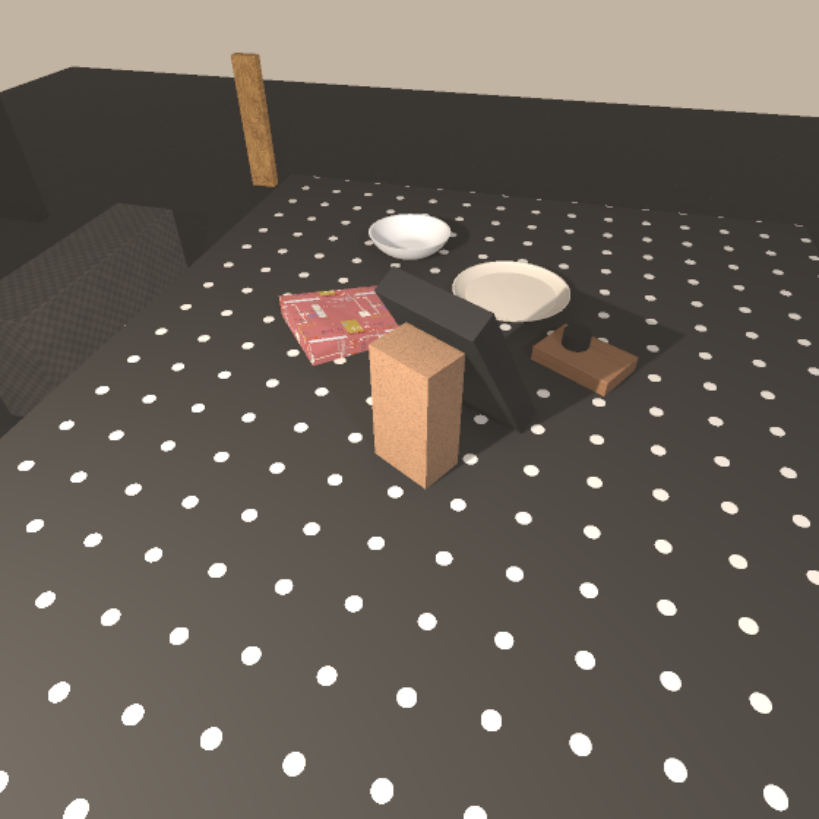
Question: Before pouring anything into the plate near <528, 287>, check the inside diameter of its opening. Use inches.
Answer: 5.7

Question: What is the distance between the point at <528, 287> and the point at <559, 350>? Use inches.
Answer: 6.3

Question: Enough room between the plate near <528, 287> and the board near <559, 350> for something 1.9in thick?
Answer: No

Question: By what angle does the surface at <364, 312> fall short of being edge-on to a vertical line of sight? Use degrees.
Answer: 81

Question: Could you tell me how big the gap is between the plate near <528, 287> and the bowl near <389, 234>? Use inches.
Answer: 2.1

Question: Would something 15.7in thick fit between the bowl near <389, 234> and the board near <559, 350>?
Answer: No

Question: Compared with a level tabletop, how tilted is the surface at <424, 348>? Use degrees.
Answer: 0

